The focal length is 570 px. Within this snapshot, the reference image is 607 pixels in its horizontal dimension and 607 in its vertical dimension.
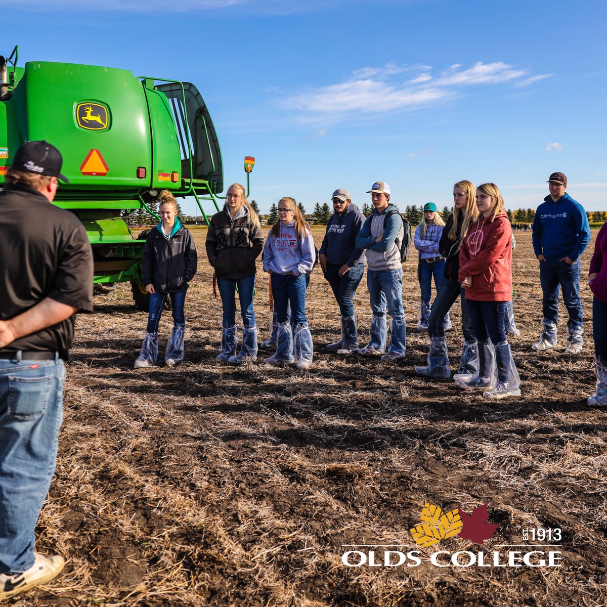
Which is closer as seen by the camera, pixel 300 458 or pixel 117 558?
pixel 117 558

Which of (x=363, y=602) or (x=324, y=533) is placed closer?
(x=363, y=602)

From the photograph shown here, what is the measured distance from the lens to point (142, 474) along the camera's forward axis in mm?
3770

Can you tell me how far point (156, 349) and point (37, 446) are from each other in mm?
4190

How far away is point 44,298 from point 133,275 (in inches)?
251

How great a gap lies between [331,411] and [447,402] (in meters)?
1.10

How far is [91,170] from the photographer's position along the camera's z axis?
25.0 feet

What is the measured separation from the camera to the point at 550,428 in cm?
459

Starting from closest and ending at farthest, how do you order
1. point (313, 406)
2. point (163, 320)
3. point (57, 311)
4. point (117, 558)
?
point (57, 311), point (117, 558), point (313, 406), point (163, 320)

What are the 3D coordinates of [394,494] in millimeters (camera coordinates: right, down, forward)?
(555, 1165, 3490)

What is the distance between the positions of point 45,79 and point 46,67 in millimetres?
181

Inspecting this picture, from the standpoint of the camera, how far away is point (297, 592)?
2.58 metres

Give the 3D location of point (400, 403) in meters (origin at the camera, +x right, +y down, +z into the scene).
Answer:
(0.88, 0.92, 5.24)

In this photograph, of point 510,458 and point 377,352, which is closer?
point 510,458

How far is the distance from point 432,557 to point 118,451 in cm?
237

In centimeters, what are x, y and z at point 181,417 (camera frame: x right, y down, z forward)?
(-104, 97, 487)

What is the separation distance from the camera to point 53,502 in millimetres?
3361

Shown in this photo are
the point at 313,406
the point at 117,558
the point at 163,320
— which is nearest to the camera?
the point at 117,558

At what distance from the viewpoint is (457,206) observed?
5.62m

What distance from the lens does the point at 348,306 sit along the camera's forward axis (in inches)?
284

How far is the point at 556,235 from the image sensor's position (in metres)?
7.15

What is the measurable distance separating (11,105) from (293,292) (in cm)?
446

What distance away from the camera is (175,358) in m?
6.66
